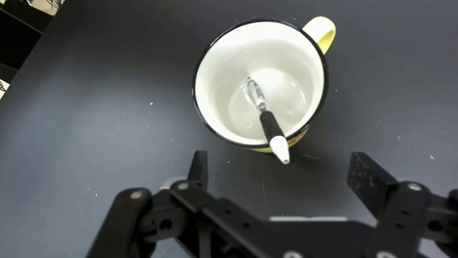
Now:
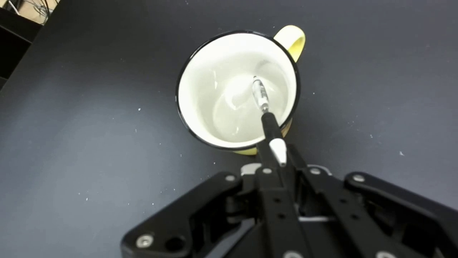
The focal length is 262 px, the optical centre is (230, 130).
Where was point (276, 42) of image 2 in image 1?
[305, 33]
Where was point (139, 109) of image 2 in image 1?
[151, 103]
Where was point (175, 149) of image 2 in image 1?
[187, 146]
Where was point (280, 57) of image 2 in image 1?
[308, 50]
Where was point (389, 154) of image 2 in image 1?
[418, 157]
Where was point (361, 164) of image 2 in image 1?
[386, 167]
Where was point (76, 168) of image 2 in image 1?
[86, 163]
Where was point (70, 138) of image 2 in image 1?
[81, 132]
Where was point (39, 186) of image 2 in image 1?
[49, 181]
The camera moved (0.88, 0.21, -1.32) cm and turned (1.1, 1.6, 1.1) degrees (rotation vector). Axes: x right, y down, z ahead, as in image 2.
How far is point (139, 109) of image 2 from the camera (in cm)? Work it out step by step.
Same point in image 1: (151, 103)
Lens distortion: small
Corrected for the turn = (151, 103) rotated by (-1.1, -1.6, -1.1) degrees = (143, 109)
Disparity in x = 143 - 139 = 4 px, too small to triangulate
Estimated depth ≈ 31.5 cm
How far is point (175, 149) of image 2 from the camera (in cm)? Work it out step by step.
Same point in image 1: (187, 146)
Lens distortion: small
Corrected for the turn = (187, 146) rotated by (-1.1, -1.6, -1.1) degrees = (180, 152)
Disparity in x = 180 - 175 = 5 px, too small to triangulate
Estimated depth ≈ 29.5 cm
